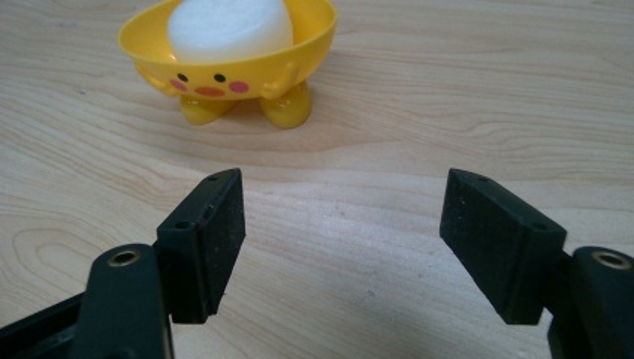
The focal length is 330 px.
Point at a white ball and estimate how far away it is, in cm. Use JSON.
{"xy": [220, 30], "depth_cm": 16.0}
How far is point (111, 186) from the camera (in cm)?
19.5
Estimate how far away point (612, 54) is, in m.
0.196
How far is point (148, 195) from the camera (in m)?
0.188
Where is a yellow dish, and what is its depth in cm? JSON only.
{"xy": [266, 78], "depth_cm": 16.1}
